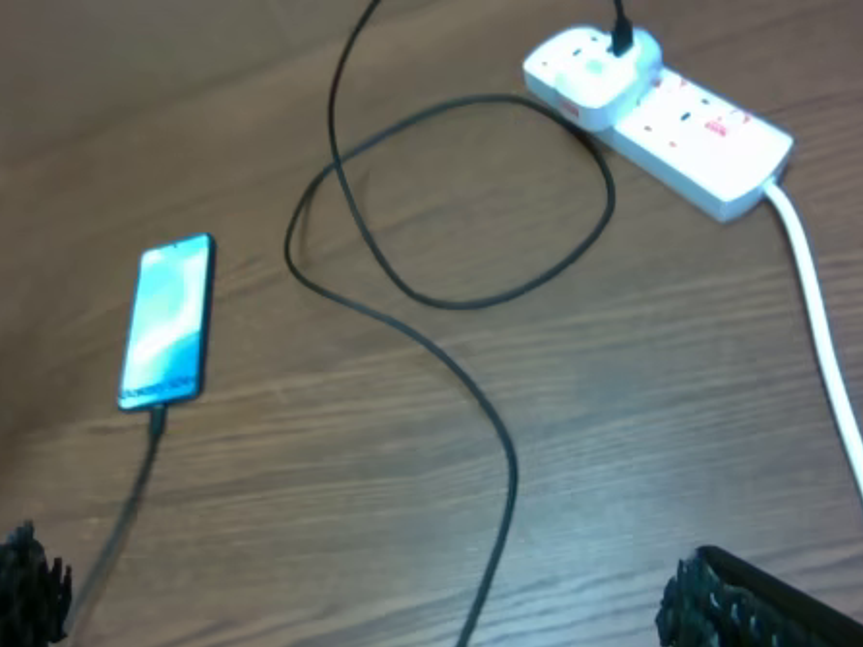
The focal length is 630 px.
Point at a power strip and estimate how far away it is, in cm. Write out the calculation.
Pixel: (709, 148)
Edge pixels: (625, 156), (680, 76)
Size in pixels = sqrt((680 - 625)^2 + (156 - 76)^2) = 97 px
Actual size ≈ 6.8 cm
Distance from the camera = focal length * actual size / size in pixels = 630 * 6.8 / 97 = 44.2 cm
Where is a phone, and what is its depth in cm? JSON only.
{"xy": [167, 338], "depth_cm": 51.3}
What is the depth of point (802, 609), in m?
0.07
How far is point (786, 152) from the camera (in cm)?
38.4
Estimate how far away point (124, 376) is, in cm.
51.1
